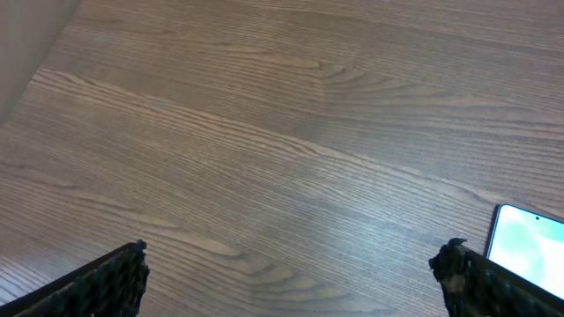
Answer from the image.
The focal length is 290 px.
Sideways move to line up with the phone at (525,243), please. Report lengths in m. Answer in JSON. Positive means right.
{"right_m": 0.266}
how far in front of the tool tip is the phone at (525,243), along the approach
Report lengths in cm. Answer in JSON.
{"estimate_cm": 16.8}
